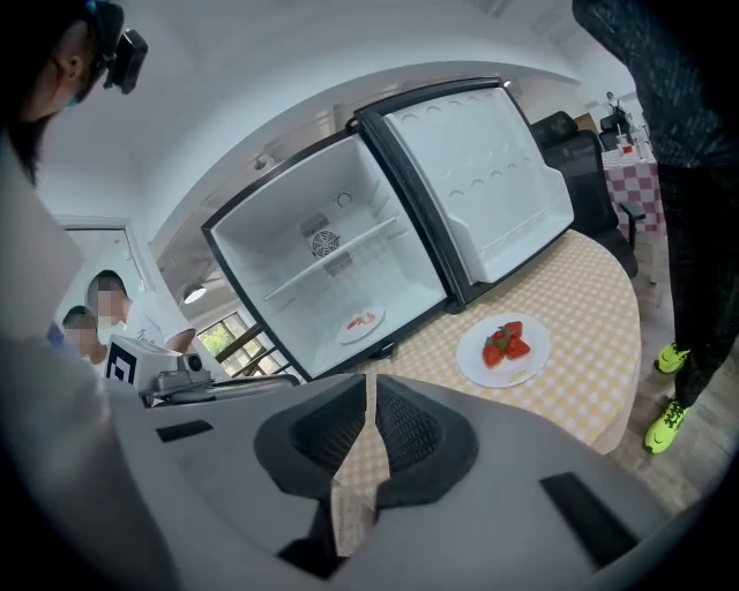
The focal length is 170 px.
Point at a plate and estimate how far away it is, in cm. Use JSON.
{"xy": [367, 319], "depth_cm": 48.6}
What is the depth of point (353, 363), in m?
0.405
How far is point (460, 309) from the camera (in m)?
0.382
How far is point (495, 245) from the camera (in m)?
0.294
